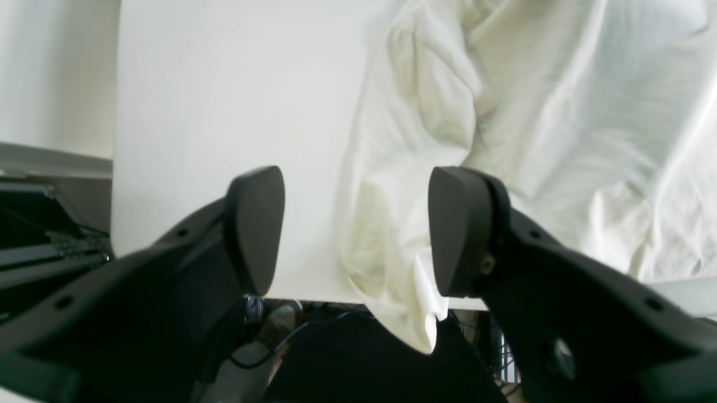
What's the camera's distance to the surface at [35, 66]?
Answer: 0.38 m
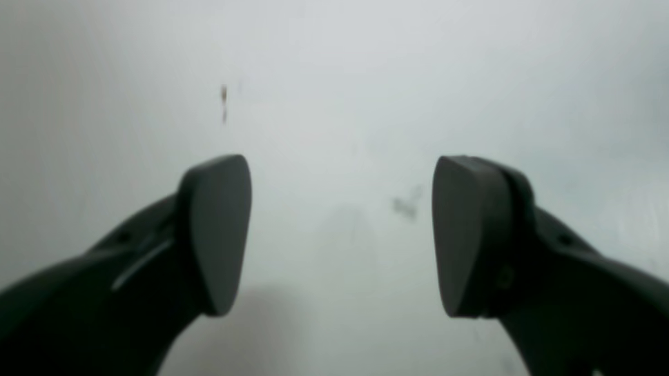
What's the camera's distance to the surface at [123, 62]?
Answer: 0.23 m
